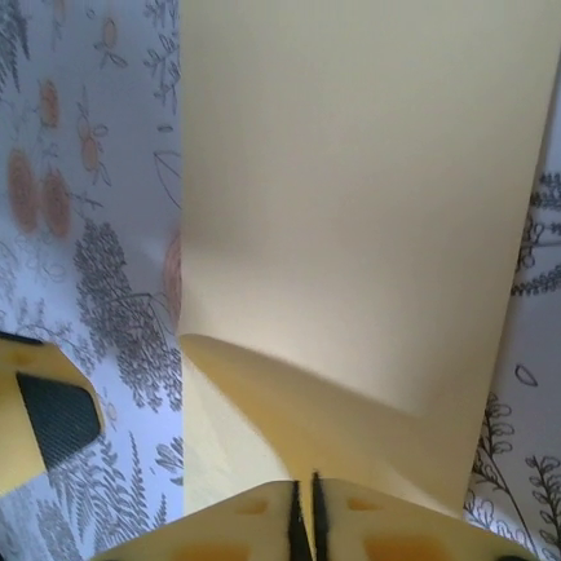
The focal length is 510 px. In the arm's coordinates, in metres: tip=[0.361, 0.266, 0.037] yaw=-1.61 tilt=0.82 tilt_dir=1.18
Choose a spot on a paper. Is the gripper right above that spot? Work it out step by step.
Paper: at (362, 136)
Where the gripper would land: (383, 458)
Error right in the picture ~ -0.004 m
Error up in the picture ~ 0.068 m
Picture right, in the arm's axes = (cos(yaw), sin(yaw)) = (cos(-1.61), sin(-1.61)) = (-0.039, -0.999)
Picture up, in the arm's axes = (-sin(yaw), cos(yaw)) = (0.999, -0.039)
Move = error right * picture right + error up * picture up = -0.004 * (-0.039, -0.999) + 0.068 * (0.999, -0.039) = (0.068, 0.001) m
Goal = tip + move = (0.361, 0.266) + (0.068, 0.001) = (0.429, 0.267) m
Distance to move = sqrt(0.068**2 + 0.001**2) = 0.068 m
Lined up (within 0.02 m)? 0.068 >= 0.02, so no
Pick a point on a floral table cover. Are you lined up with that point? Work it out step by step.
Floral table cover: at (31, 110)
Where the gripper would land: (383, 458)
Error right in the picture ~ -0.179 m
Error up in the picture ~ 0.100 m
Picture right, in the arm's axes = (cos(yaw), sin(yaw)) = (cos(-1.61), sin(-1.61)) = (-0.039, -0.999)
Picture up, in the arm's axes = (-sin(yaw), cos(yaw)) = (0.999, -0.039)
Move = error right * picture right + error up * picture up = -0.179 * (-0.039, -0.999) + 0.100 * (0.999, -0.039) = (0.107, 0.175) m
Goal = tip + move = (0.361, 0.266) + (0.107, 0.175) = (0.468, 0.441) m
Distance to move = sqrt(0.107**2 + 0.175**2) = 0.205 m
Lined up (within 0.02 m)? 0.205 >= 0.02, so no
